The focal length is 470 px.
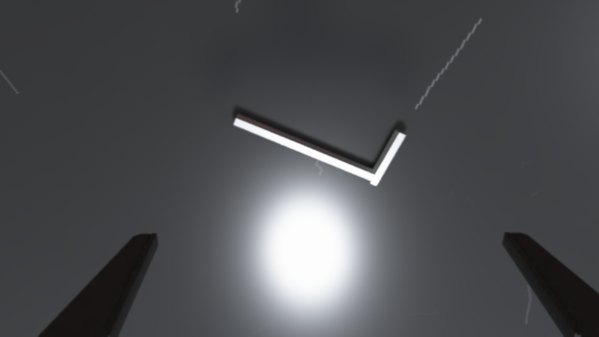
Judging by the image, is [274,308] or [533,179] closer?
[533,179]

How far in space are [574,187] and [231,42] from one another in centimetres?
16.1

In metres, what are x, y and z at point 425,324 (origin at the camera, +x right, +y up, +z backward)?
(0.065, -0.080, -0.244)

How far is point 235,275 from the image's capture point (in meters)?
0.229

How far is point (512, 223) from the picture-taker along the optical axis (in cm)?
21.8

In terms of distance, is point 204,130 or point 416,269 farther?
point 416,269

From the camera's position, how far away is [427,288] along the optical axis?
23.4 centimetres

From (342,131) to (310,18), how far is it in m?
0.048

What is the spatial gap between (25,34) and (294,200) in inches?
4.92

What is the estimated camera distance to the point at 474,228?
0.219 meters

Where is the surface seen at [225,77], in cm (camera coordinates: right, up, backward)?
(-2.9, 3.6, -18.7)

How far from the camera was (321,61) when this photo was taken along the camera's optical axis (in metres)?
0.185

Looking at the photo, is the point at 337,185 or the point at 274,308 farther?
the point at 274,308

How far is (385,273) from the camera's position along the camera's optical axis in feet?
0.754

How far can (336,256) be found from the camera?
0.225 metres

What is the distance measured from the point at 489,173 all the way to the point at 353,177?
0.059 metres

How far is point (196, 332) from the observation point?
24.5 cm
